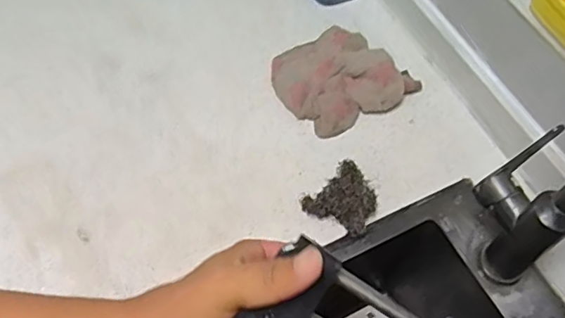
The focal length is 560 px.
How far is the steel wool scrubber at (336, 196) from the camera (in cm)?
59.0
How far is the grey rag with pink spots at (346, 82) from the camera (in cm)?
67.7
